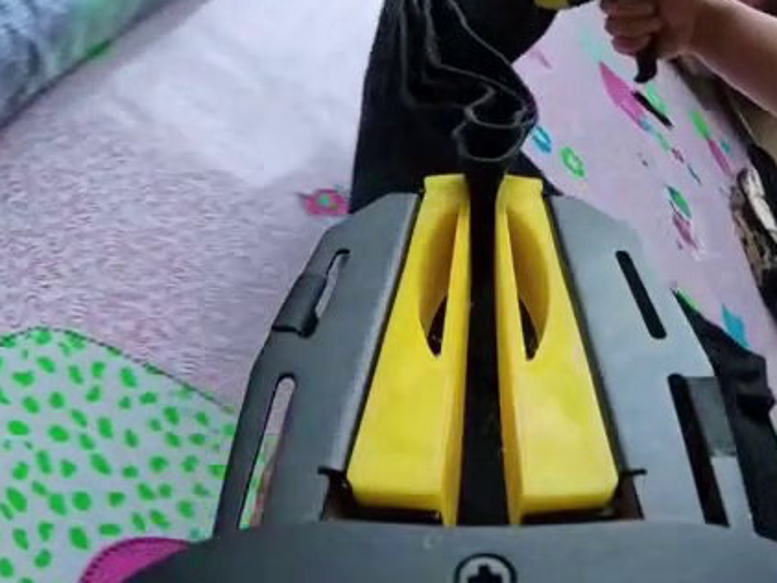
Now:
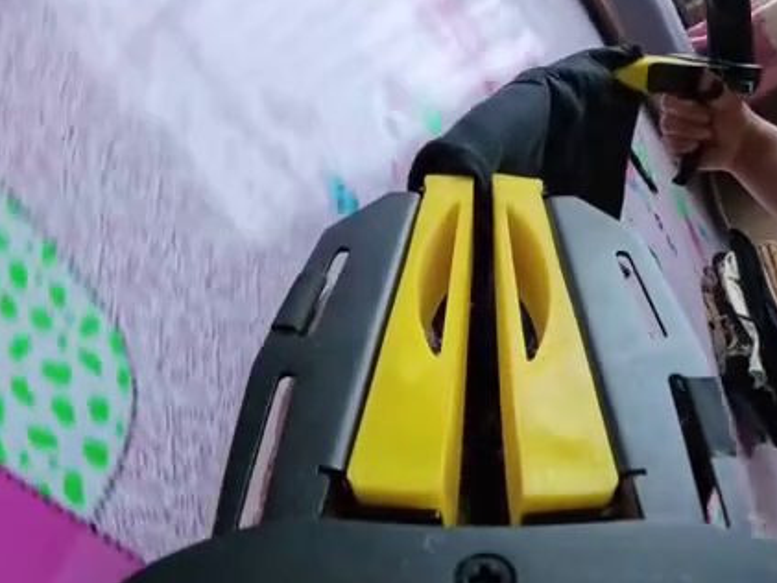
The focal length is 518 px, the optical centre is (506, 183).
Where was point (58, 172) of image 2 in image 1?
[173, 328]
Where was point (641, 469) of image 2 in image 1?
on the gripper
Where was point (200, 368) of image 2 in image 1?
hidden
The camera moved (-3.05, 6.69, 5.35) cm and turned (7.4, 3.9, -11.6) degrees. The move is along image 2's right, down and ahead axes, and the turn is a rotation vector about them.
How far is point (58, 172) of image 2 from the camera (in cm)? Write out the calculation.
In image 1: (173, 328)
Lens distortion: too large to triangulate
Estimated depth ≈ 14.7 cm
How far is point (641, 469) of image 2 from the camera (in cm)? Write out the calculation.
In image 1: it moves with the camera, so can't triangulate
Estimated depth ≈ 6.5 cm
